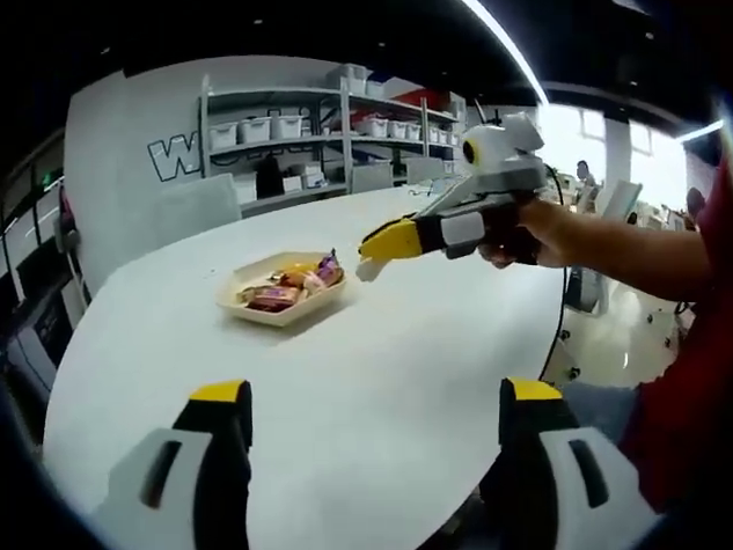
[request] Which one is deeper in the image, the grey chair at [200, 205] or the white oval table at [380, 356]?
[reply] The grey chair
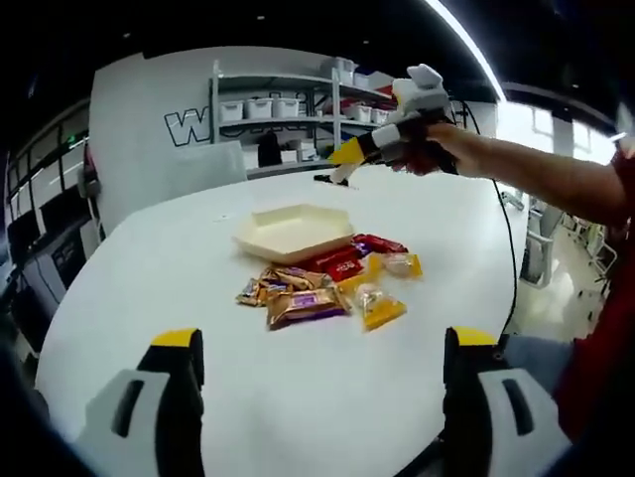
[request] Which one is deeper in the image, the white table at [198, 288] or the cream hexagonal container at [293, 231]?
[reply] The cream hexagonal container
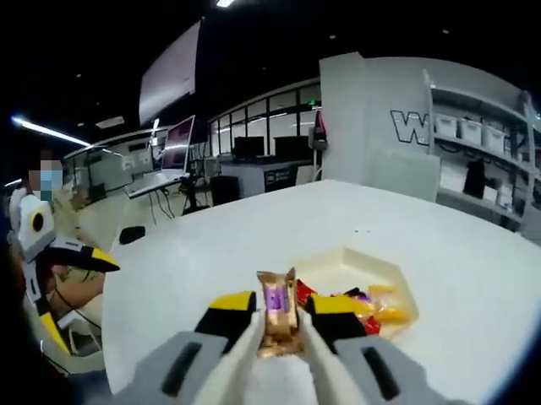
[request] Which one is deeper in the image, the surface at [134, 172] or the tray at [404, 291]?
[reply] The surface at [134, 172]
